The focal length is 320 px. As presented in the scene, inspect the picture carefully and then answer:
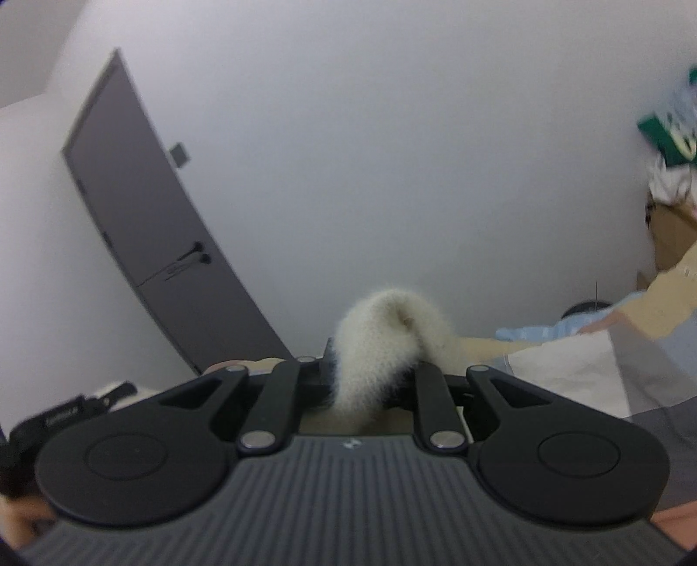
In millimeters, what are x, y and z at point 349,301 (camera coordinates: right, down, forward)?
(-27, 110, 1350)

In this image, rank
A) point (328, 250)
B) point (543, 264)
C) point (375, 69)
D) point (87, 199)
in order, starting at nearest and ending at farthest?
point (375, 69)
point (543, 264)
point (328, 250)
point (87, 199)

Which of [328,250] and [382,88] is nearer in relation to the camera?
[382,88]

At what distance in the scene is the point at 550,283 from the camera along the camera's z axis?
41.40 inches

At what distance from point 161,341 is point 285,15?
207.5 cm

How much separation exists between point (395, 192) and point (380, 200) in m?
0.064

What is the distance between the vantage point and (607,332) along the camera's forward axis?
1.203ft

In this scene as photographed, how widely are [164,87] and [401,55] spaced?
1.003 meters

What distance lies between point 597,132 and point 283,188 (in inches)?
44.50

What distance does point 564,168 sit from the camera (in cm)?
84.7

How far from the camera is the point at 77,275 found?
1.471 metres

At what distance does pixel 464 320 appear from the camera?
4.055 ft

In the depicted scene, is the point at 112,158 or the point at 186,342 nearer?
the point at 112,158

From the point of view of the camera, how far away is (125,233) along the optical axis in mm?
1590

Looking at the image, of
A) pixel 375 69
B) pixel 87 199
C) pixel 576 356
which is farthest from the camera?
pixel 87 199

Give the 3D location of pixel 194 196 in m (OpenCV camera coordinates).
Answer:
(-0.728, -0.355, 1.307)

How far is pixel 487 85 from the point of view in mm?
796

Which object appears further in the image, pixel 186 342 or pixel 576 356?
pixel 186 342

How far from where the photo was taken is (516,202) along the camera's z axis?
3.138 ft

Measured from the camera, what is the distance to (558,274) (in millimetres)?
1024

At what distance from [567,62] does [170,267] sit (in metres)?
2.004

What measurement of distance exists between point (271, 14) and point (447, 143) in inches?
29.79

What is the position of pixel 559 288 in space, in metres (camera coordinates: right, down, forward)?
(0.765, 0.053, 1.048)
